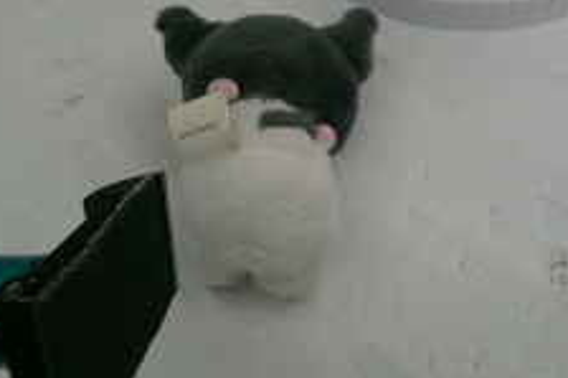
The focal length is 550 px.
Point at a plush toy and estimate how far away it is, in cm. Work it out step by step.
Position in the image: (287, 69)
Endpoints: (266, 16), (266, 290)
Size in the image = 290 − 16 = 274 px
Real size ≈ 9.3 cm
Distance from the camera = focal length × real size ÷ size in the image = 550 × 9.3 ÷ 274 = 18.7 cm
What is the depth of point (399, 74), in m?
0.25
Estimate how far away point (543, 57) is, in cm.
25.3
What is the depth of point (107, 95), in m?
0.25
